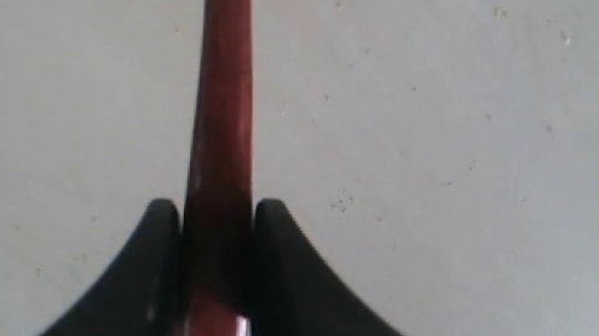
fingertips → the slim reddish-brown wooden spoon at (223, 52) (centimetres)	4.0
